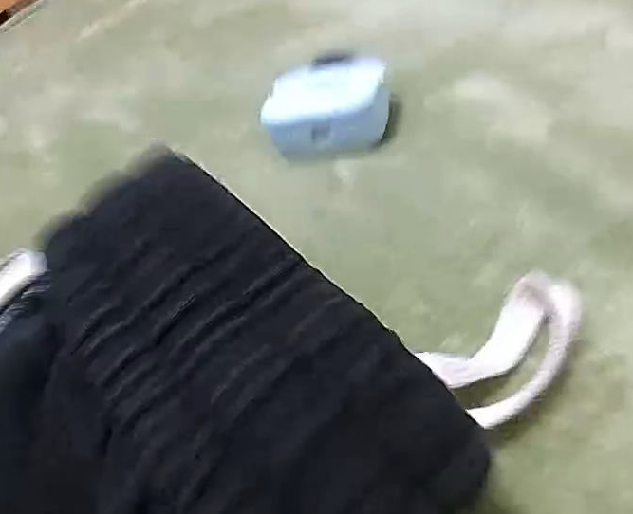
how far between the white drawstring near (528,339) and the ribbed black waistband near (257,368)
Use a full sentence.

The segment joining the white drawstring near (528,339) and the ribbed black waistband near (257,368) has a length of 88 mm.

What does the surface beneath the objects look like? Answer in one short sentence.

It is a pale green surface with a mottled look.

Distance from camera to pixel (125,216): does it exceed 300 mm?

No

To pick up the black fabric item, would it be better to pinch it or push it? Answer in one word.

Pinch

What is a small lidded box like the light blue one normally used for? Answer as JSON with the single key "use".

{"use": "storing or carrying small items"}

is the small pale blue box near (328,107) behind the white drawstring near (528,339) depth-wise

Yes

